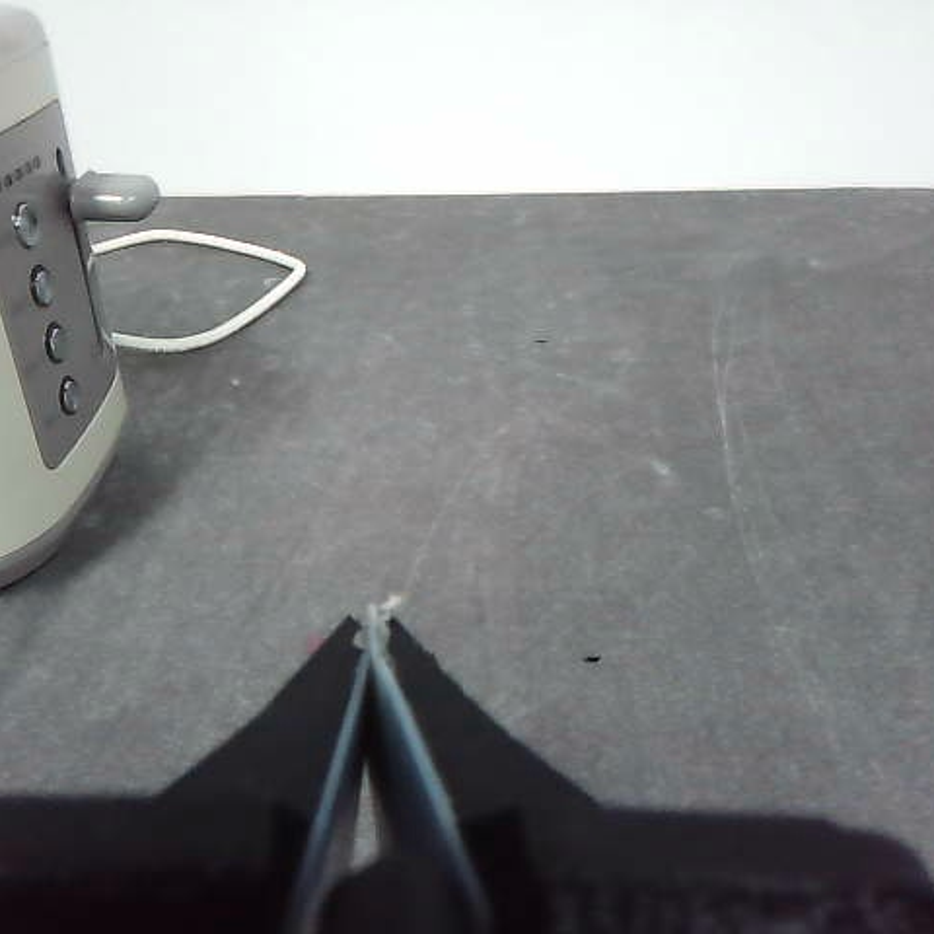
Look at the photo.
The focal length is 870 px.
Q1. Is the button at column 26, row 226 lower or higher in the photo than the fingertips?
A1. The button at column 26, row 226 is higher in the photo.

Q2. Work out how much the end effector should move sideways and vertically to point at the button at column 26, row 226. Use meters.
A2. The move is 0.12 meters to the left and 0.04 meters up.

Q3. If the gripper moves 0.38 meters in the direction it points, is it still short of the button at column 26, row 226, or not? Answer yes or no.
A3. no

